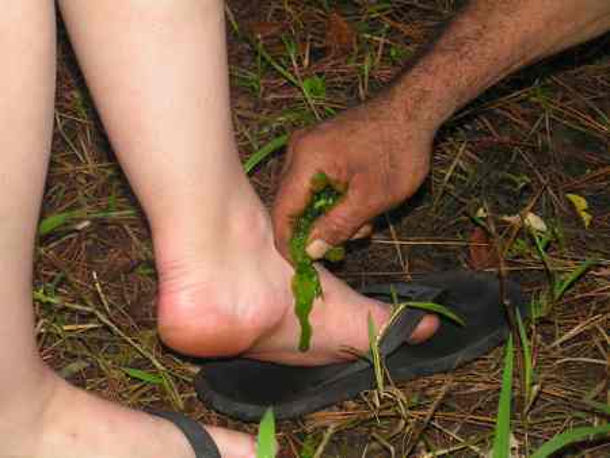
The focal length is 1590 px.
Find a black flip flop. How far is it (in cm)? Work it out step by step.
Pixel: (358, 377)
Edges: (212, 407), (521, 298)
Size in the image = √((521 − 212)² + (407 − 298)²) = 328 px
Actual size ≈ 25.0 cm
Distance = focal length × actual size ÷ size in the image = 1590 × 25.0 ÷ 328 = 121.2 cm
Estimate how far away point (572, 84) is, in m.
1.51
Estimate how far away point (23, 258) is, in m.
0.96
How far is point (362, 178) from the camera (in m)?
1.15
